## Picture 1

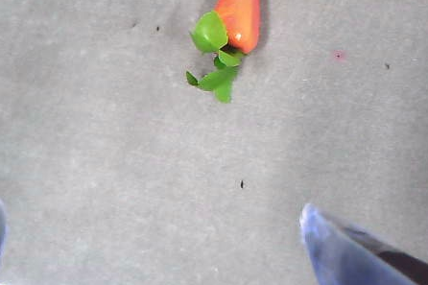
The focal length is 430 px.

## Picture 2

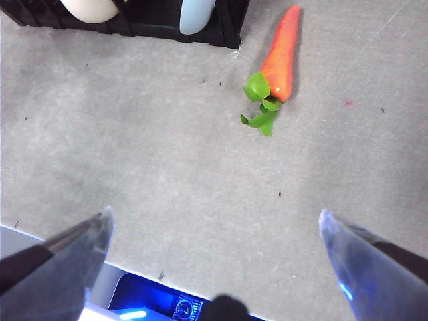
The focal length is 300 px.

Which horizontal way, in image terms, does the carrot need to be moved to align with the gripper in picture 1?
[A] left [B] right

[A] left

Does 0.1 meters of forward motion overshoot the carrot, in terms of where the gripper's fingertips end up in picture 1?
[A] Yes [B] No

[B] No

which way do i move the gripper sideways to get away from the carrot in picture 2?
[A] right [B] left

[B] left

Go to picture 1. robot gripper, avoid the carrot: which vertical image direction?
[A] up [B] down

[B] down

